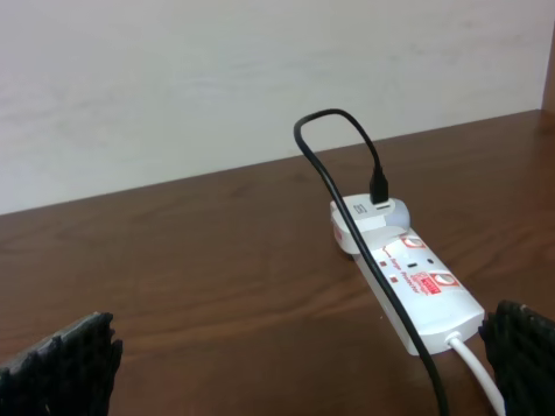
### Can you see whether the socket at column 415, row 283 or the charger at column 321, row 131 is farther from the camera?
The charger.

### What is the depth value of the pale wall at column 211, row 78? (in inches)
Roughly 21.8 inches.

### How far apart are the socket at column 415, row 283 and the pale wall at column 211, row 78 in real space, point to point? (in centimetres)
41.1 centimetres or so.

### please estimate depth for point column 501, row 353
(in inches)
It's about 3.3 inches away.

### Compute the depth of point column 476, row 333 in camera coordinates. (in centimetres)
27.4 centimetres, roughly.

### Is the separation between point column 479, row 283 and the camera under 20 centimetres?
No

